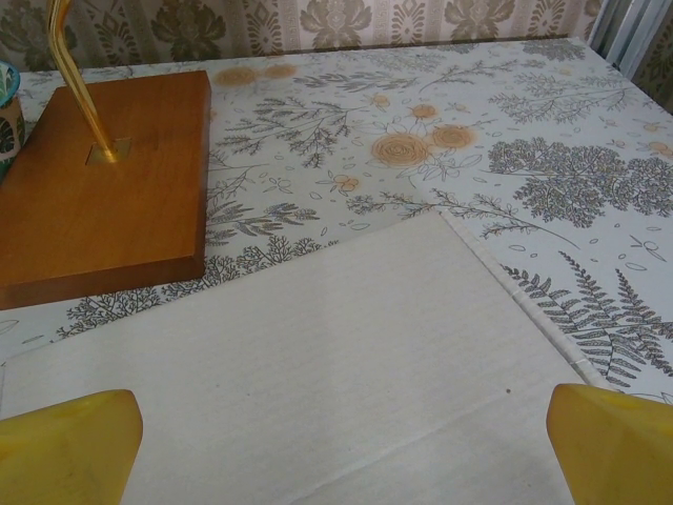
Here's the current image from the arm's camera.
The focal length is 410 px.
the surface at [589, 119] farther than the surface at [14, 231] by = 9.2 centimetres.
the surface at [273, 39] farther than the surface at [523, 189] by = 14.7 centimetres.
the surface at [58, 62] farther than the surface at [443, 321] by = 6.1 centimetres.
